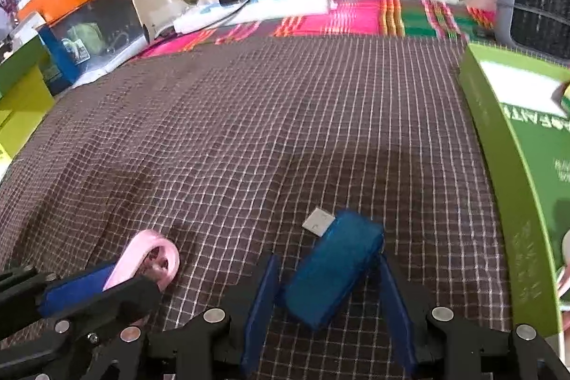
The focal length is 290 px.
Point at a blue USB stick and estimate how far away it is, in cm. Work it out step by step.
Location: (325, 277)
Endpoints: (296, 317), (367, 219)
Size in pixels = sqrt((367 - 296)**2 + (317 - 219)**2) = 121 px
Real size ~ 4.9 cm
Depth = focal length * real size / size in pixels = 290 * 4.9 / 121 = 11.7 cm
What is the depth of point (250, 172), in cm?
16.7
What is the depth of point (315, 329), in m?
0.102
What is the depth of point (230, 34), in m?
0.331
